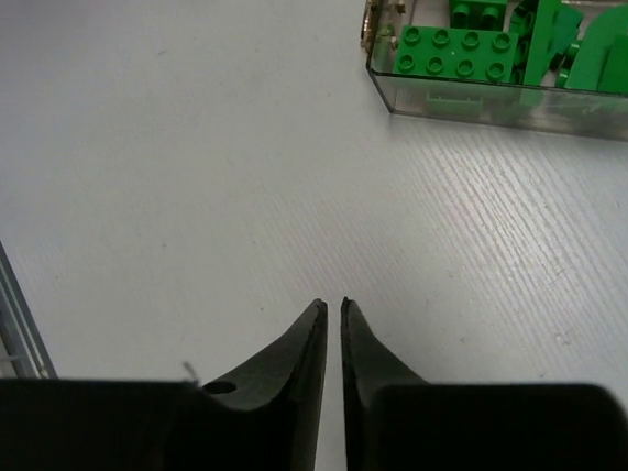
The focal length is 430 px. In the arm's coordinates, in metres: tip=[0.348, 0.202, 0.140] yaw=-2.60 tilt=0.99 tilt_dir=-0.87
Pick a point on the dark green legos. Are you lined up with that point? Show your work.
Dark green legos: at (529, 45)
Going straight down, the gripper lands at: (388, 304)
Gap right in the image ≈ 0.082 m
Gap up in the image ≈ 0.138 m
Image right, in the arm's axes = (cos(yaw), sin(yaw)) = (cos(-2.60), sin(-2.60)) = (-0.857, -0.516)
Image up, in the arm's axes = (-sin(yaw), cos(yaw)) = (0.516, -0.857)
Move = gap right * image right + gap up * image up = 0.082 * (-0.857, -0.516) + 0.138 * (0.516, -0.857) = (0.001, -0.161) m
Goal = tip + move = (0.348, 0.202) + (0.001, -0.161) = (0.349, 0.041) m
Distance to move = sqrt(0.001^2 + (-0.161)^2) = 0.161 m
Lined up (within 0.02 m)? 0.161 >= 0.02, so no
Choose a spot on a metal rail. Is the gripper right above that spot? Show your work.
Metal rail: at (17, 321)
Going straight down, the gripper lands at: (388, 304)
Gap right in the image ≈ -0.308 m
Gap up in the image ≈ -0.019 m
Image right, in the arm's axes = (cos(yaw), sin(yaw)) = (cos(-2.60), sin(-2.60)) = (-0.857, -0.516)
Image up, in the arm's axes = (-sin(yaw), cos(yaw)) = (0.516, -0.857)
Move = gap right * image right + gap up * image up = -0.308 * (-0.857, -0.516) + (-0.019) * (0.516, -0.857) = (0.254, 0.175) m
Goal = tip + move = (0.348, 0.202) + (0.254, 0.175) = (0.602, 0.377) m
Distance to move = sqrt(0.254^2 + 0.175^2) = 0.308 m
Lined up (within 0.02 m)? 0.308 >= 0.02, so no
